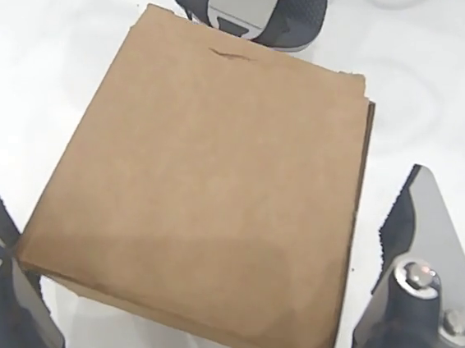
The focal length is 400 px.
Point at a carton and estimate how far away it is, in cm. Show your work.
Pixel: (207, 187)
Edge pixels: (72, 136), (353, 230)
Size in the image = √((353 − 72)² + (230 − 136)²) = 296 px
Actual size ≈ 8.2 cm
Depth = focal length × actual size / size in the image = 400 × 8.2 / 296 = 11.1 cm
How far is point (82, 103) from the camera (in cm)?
20.4
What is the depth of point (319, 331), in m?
0.092
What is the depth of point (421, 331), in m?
0.073
